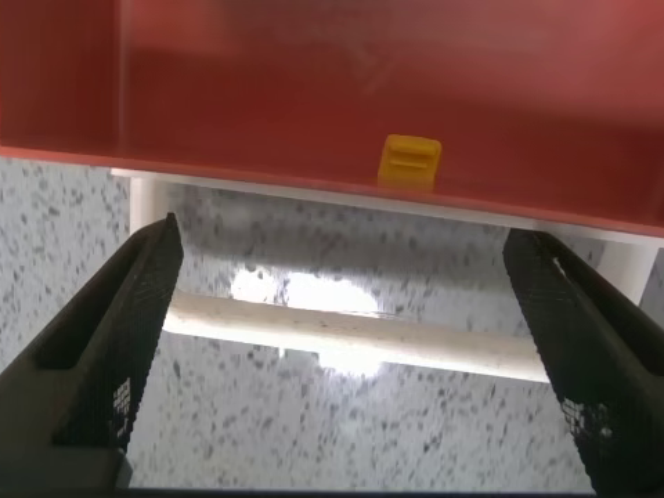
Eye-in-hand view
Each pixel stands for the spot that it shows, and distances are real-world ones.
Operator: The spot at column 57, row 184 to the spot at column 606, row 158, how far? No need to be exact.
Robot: Approximately 197 mm
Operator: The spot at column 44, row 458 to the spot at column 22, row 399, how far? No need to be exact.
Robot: Approximately 13 mm
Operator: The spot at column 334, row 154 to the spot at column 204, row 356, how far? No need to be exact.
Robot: Approximately 98 mm
